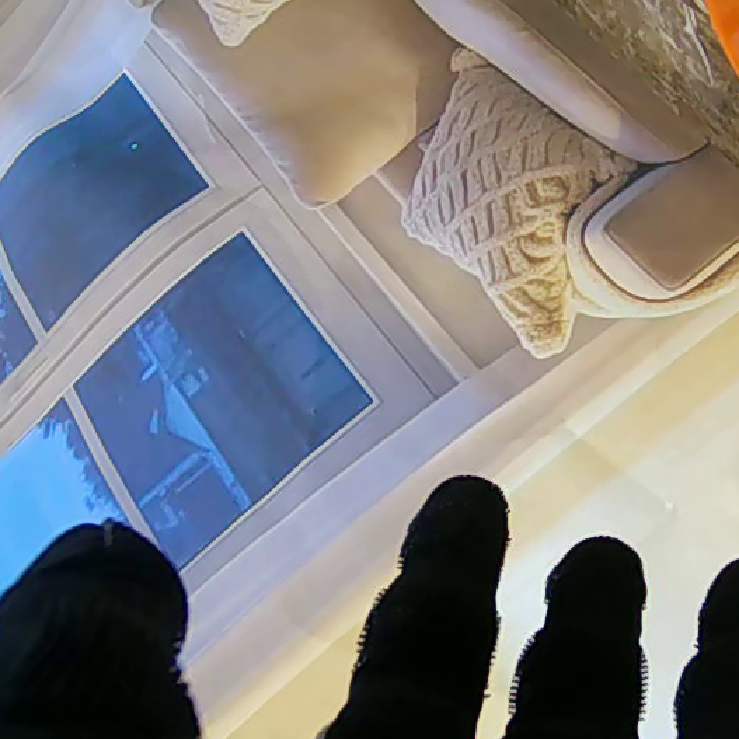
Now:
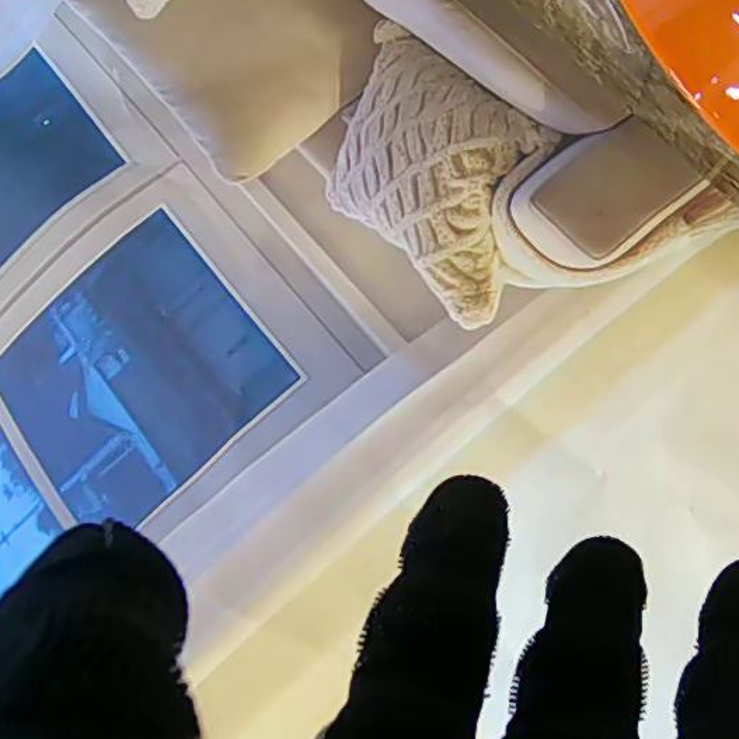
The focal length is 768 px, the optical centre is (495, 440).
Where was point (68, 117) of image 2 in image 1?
[155, 141]
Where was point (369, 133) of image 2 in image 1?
[445, 160]
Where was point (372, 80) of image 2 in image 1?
[448, 108]
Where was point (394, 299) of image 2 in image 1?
[467, 326]
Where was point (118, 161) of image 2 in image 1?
[202, 185]
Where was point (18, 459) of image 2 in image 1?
[100, 472]
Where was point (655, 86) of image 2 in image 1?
[737, 119]
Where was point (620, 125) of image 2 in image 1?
[696, 155]
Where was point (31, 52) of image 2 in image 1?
[121, 78]
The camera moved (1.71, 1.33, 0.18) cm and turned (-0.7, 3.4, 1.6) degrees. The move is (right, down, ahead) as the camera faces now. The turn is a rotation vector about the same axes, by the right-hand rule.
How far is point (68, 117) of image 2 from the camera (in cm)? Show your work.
Match in image 1: (155, 141)
Lens distortion: small
Without the rotation = (155, 141) rotated by (0.7, -3.4, -1.6) degrees = (88, 132)
Disparity in x = 88 - 68 = 20 px
Pixels from centre = 88 - 495 = -407 px
Depth = (focal length · move right - pixels from centre · move ahead) / disparity = (768 · 1.71 - (-407) · 0.18) / 20 = (1313.28 - (-73.26)) / 20 = 1386.54 / 20 = 69.3 cm
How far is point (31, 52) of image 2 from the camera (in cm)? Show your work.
Match in image 1: (121, 78)
Lens distortion: small
Without the rotation = (121, 78) rotated by (0.7, -3.4, -1.6) degrees = (50, 66)
Disparity in x = 50 - 31 = 19 px
Pixels from centre = 50 - 495 = -445 px
Depth = (focal length · move right - pixels from centre · move ahead) / disparity = (768 · 1.71 - (-445) · 0.18) / 19 = (1313.28 - (-80.1)) / 19 = 1393.38 / 19 = 73.3 cm
